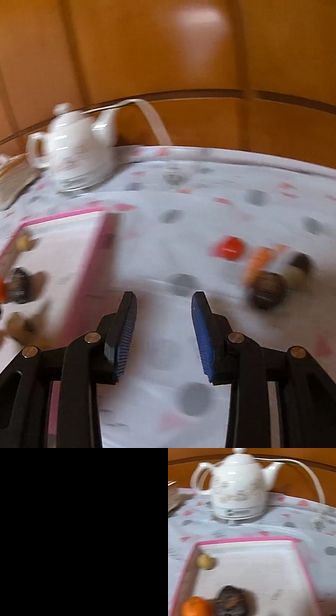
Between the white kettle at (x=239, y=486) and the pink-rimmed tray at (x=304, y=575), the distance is 9.6 inches.
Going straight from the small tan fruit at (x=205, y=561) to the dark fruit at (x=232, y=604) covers 4.2 inches.
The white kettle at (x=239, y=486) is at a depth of 14.3 inches.
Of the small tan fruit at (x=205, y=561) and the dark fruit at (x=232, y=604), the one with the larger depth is the small tan fruit.
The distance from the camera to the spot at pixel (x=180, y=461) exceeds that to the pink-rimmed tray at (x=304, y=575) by 13.3 inches.
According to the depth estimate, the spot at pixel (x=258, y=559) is 11.3 inches from the camera.
